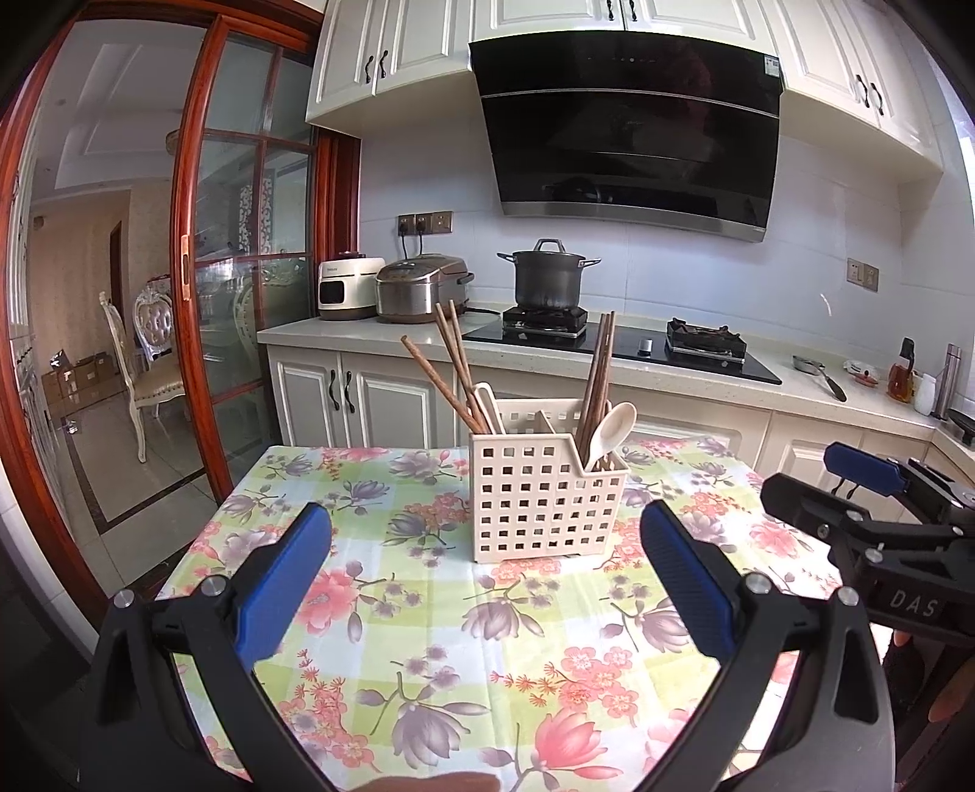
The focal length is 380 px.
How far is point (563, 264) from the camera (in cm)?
93.6
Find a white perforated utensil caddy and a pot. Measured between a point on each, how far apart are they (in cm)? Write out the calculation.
White perforated utensil caddy: at (536, 504), depth ~ 32.9 cm
Pot: at (546, 276), depth ~ 95.2 cm
Gap across the image ~ 44.0 cm
Depth gap = 95.2 - 32.9 = 62.3 cm
Straight-line distance = sqrt(gap across the image**2 + depth gap**2) = sqrt(44.0**2 + 62.3**2) = 76.3 cm
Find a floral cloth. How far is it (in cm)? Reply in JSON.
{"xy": [414, 661], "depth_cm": 24.2}
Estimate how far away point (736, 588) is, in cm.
6.6
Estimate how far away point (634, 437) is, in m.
0.79
